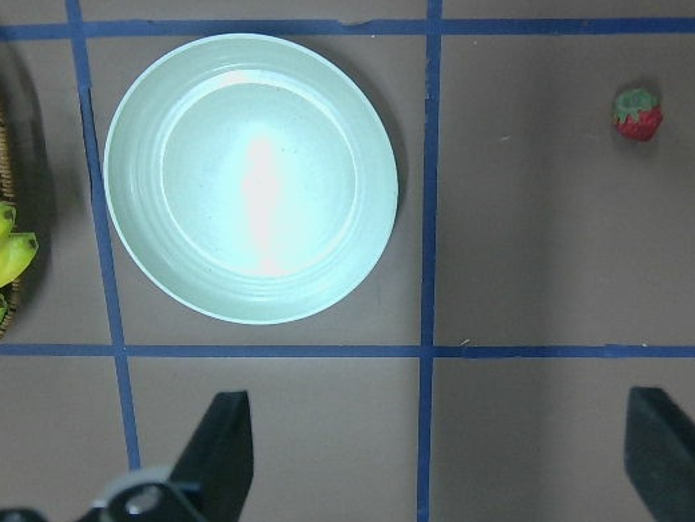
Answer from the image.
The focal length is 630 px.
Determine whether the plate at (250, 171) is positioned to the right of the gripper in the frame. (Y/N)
N
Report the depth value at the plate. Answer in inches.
17.2 inches
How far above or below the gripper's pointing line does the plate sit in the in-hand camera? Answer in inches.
1.3 inches up
